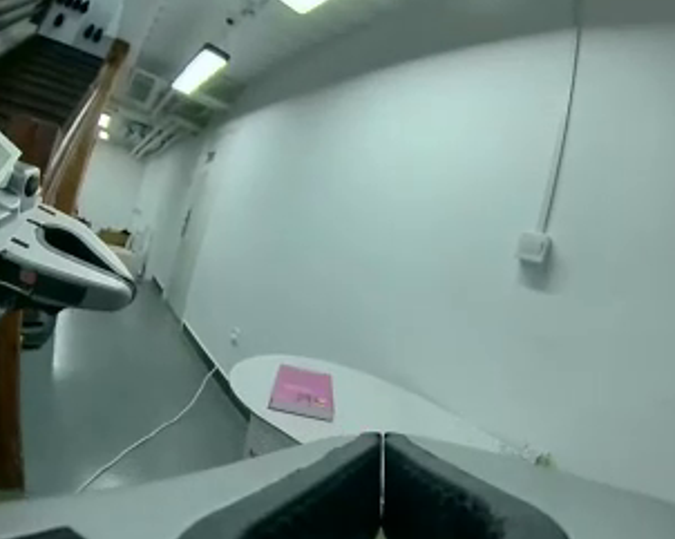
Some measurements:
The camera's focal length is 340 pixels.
<question>Estimate depth: the point at <276, 383>. In cm, please. No need to be exact. Reply in plain English.</question>
<answer>The distance between the camera and the point at <276, 383> comes out to 89 centimetres.</answer>
<question>Estimate the real-world distance between the point at <381, 88> and the point at <162, 267>. In cm, please. No need to be exact. Reply in plain English.</question>
<answer>The point at <381, 88> and the point at <162, 267> sit about 383 centimetres from each other.</answer>
<question>Between the point at <381, 88> and the point at <537, 135>, which is nearer the lens? Reply in plain English.</question>
<answer>Of the point at <537, 135> and the point at <381, 88>, the camera is closer to the point at <537, 135>.</answer>
<question>Does the point at <162, 267> lie farther from the camera than the point at <352, 256>?</question>
<answer>yes</answer>
<question>Find the distance between the point at <271, 164> and the camera. In cm, please. No need to be exact. Reply in plain English.</question>
<answer>From where the picture was taken, the point at <271, 164> is about 231 centimetres away.</answer>
